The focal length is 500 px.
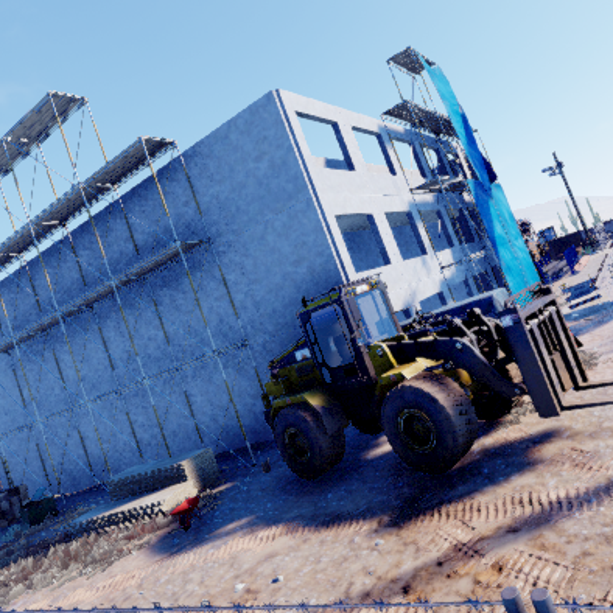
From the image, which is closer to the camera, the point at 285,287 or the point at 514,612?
the point at 514,612

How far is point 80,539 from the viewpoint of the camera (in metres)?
16.1

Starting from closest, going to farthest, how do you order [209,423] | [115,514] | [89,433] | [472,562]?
[472,562] < [115,514] < [209,423] < [89,433]

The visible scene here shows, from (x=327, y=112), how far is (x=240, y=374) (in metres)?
10.8

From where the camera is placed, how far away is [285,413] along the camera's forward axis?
43.8ft

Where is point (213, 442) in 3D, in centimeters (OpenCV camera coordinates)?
(-363, 543, 2163)

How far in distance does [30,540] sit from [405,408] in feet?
53.3

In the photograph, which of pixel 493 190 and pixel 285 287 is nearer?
pixel 285 287

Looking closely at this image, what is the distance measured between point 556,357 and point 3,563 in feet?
58.6

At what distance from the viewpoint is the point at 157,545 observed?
1344 cm

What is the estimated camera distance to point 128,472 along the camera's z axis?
1905 cm

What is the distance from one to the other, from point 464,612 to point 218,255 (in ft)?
51.0

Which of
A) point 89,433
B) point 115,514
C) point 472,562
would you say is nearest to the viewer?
point 472,562

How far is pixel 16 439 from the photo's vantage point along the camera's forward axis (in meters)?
30.8

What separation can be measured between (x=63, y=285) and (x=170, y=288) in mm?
7486

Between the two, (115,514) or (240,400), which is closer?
(115,514)

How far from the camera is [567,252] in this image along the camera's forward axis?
3670 cm

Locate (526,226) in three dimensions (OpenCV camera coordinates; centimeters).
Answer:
(2032, -740, 4326)

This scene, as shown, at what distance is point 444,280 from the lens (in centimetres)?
2309

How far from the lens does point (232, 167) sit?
18.4 meters

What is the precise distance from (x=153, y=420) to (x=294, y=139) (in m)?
14.1

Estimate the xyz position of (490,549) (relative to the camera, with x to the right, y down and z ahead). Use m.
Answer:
(2.59, 3.35, 7.03)

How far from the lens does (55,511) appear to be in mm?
23461
